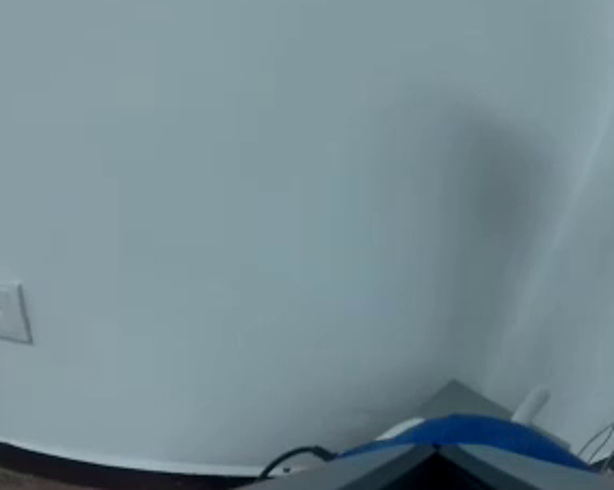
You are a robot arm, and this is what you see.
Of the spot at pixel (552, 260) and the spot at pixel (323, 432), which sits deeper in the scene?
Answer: The spot at pixel (323, 432).
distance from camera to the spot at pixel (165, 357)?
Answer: 46.3cm.
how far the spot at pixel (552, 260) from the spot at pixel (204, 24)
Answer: 61.0cm.
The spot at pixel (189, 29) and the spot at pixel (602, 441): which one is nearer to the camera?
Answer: The spot at pixel (189, 29).
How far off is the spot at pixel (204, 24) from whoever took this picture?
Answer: 35.0cm.
